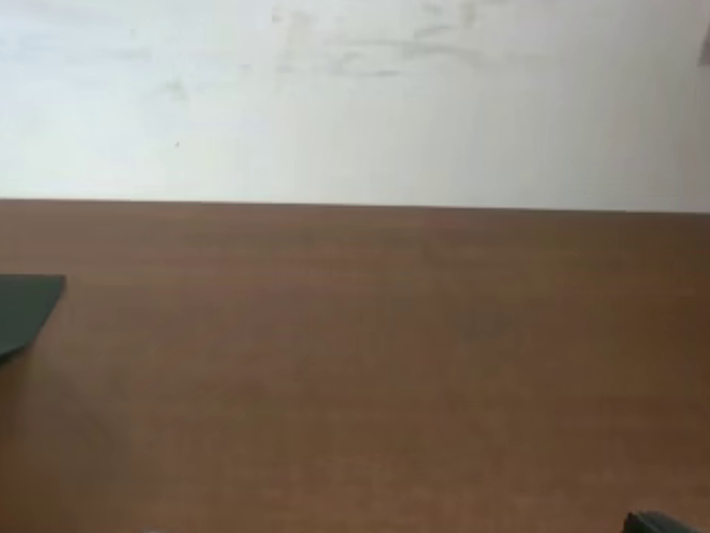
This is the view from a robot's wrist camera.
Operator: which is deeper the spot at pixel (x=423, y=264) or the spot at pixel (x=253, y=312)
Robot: spot at pixel (x=423, y=264)
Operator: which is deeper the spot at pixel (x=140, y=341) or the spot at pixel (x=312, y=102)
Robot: spot at pixel (x=312, y=102)
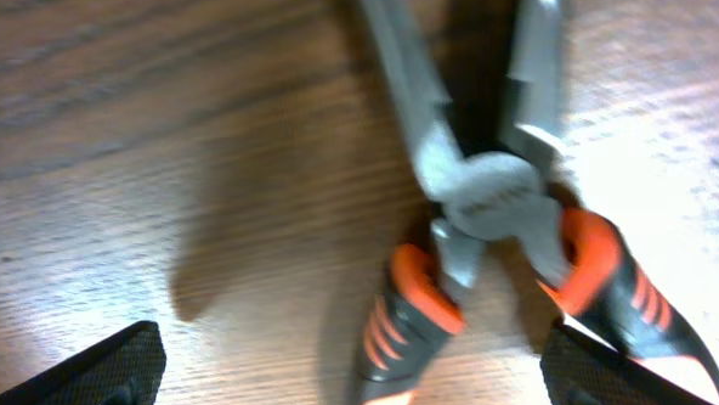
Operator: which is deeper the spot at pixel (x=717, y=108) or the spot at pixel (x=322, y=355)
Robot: spot at pixel (x=322, y=355)
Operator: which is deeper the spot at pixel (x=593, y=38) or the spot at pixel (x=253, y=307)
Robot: spot at pixel (x=253, y=307)
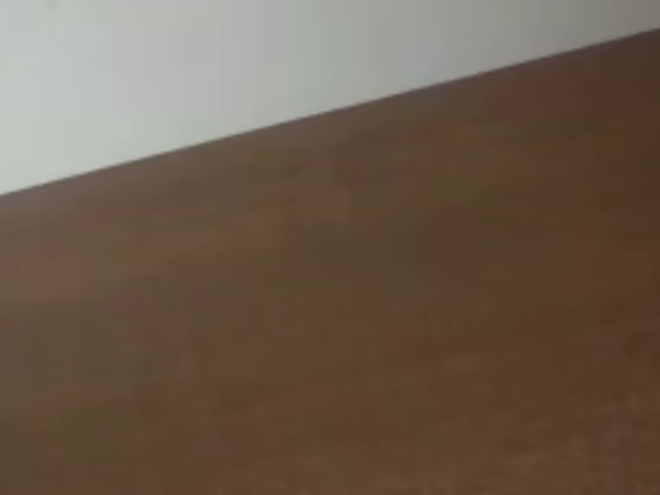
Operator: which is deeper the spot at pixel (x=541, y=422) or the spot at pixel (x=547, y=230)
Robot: spot at pixel (x=547, y=230)
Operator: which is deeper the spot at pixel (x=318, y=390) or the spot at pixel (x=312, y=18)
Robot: spot at pixel (x=312, y=18)
